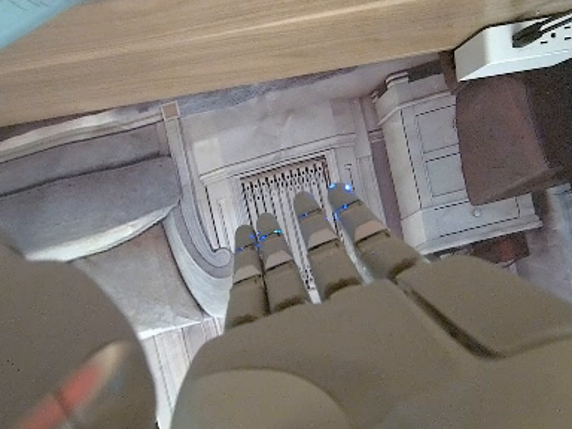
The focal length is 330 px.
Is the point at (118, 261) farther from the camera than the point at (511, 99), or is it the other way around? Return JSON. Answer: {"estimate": "point at (511, 99)"}
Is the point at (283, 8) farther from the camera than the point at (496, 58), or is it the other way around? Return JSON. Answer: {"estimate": "point at (496, 58)"}
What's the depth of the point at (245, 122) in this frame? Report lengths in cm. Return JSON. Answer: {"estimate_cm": 54.0}
